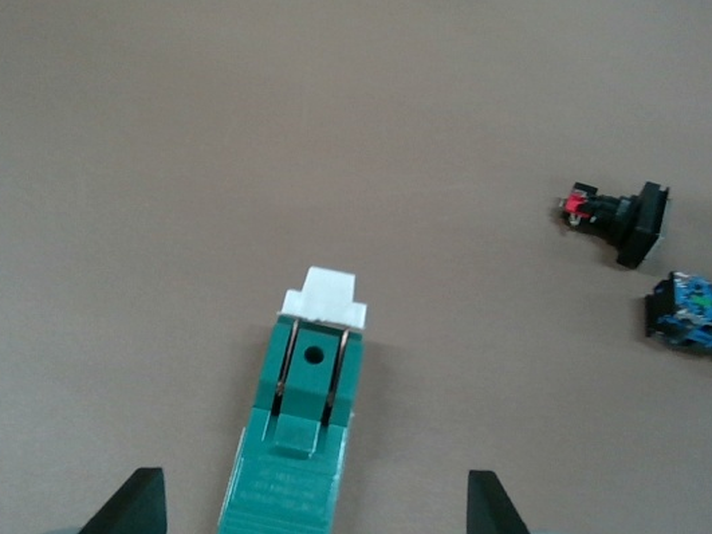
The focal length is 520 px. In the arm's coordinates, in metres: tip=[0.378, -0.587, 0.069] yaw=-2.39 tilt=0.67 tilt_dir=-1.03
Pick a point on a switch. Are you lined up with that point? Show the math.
Switch: at (298, 460)
Going straight down, the gripper lands at: (304, 524)
Offset right in the image: about -0.003 m
Offset up in the image: about 0.025 m
Image right, in the arm's axes = (cos(yaw), sin(yaw)) = (cos(-2.39), sin(-2.39)) = (-0.731, -0.683)
Image up, in the arm's axes = (-sin(yaw), cos(yaw)) = (0.683, -0.731)
Move = offset right * image right + offset up * image up = -0.003 * (-0.731, -0.683) + 0.025 * (0.683, -0.731) = (0.019, -0.016) m
Target = tip + move = (0.378, -0.587) + (0.019, -0.016) = (0.397, -0.603) m
Length of the move = sqrt(0.019^2 + (-0.016)^2) = 0.025 m
Lined up (within 0.02 m)? 0.025 >= 0.02, so no
